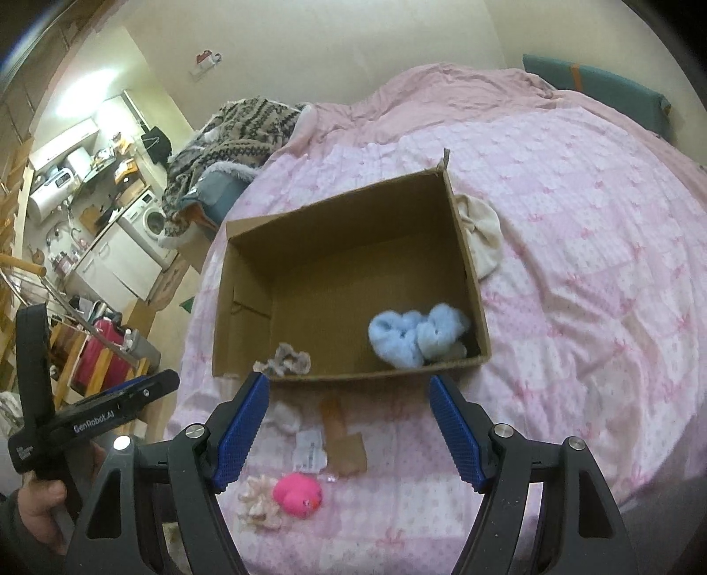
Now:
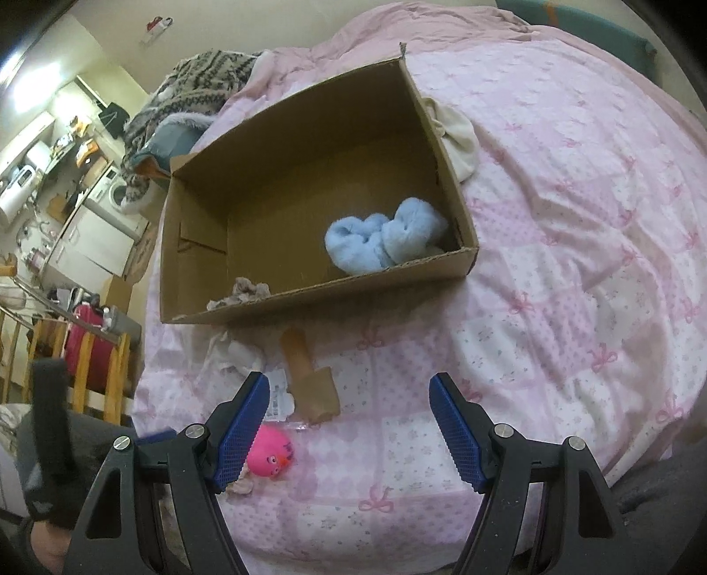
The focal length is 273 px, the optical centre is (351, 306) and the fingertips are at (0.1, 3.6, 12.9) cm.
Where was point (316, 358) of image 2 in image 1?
[349, 424]
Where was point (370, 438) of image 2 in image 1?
[389, 492]
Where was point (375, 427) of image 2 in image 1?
[395, 483]
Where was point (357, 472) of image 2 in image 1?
[376, 517]
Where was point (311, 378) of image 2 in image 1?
[344, 440]
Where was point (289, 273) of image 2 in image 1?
[330, 347]
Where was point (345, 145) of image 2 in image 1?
[387, 237]
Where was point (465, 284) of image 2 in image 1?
[479, 372]
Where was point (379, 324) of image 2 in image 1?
[405, 402]
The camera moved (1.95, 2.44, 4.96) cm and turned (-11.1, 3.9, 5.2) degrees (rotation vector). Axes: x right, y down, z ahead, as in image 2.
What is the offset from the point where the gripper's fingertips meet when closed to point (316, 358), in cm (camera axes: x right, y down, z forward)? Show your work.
In image 1: (349, 424)
Lens distortion: too large to triangulate
Estimated depth ~ 23.7 cm
Right of the camera = (x - centre x) * depth / focal length = (316 - 351) * 23.7 / 273 = -3.0 cm
Down from the camera = (y - centre y) * depth / focal length = (358 - 306) * 23.7 / 273 = 4.5 cm
Offset = (right, down, depth) - fingertips = (-3.0, 4.5, 23.7) - (0.1, 3.6, 12.9) = (-3.1, 0.9, 10.8) cm
If I closed now, would that point be between the fingertips? no
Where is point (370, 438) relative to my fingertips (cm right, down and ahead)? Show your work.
In image 1: (389, 492)
Lens distortion: too large to triangulate
Estimated depth ~ 18.6 cm
Right of the camera ~ 1.4 cm
Down from the camera ~ 9.8 cm
Offset = (right, down, depth) - fingertips = (1.4, 9.8, 18.6) - (0.1, 3.6, 12.9) = (1.3, 6.2, 5.7) cm
If I closed now, would that point be between the fingertips? no
